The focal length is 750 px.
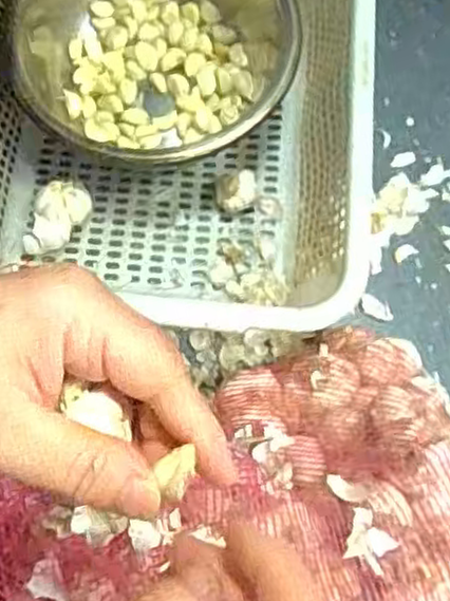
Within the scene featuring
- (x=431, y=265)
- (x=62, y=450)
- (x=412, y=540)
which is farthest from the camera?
(x=431, y=265)

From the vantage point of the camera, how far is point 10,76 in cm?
70.6

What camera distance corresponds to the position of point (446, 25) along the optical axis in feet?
2.662

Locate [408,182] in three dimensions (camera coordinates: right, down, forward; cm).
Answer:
(18.1, -11.8, 74.8)

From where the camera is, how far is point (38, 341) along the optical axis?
237mm

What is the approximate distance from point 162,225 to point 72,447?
1.680 ft

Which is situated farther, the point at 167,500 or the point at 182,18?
the point at 182,18

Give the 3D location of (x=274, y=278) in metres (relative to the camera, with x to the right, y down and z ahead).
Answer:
(0.046, -0.021, 0.711)

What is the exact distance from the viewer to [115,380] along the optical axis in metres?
0.245

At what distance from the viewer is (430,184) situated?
2.454ft

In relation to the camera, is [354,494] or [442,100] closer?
[354,494]

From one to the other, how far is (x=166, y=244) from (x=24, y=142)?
178 millimetres

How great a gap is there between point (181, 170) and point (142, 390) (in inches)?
20.79

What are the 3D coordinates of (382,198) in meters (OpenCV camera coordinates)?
(0.154, -0.101, 0.739)

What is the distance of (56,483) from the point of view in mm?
236

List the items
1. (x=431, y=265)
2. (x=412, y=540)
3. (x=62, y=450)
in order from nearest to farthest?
(x=62, y=450)
(x=412, y=540)
(x=431, y=265)

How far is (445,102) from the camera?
0.783 metres

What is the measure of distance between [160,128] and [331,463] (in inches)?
14.78

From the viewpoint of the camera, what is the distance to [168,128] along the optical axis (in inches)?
29.67

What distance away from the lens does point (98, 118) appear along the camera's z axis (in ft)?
2.474

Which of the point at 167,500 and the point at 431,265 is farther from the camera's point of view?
the point at 431,265

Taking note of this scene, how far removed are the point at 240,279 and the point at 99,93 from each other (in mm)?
248

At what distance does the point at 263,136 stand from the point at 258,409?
29.9 cm
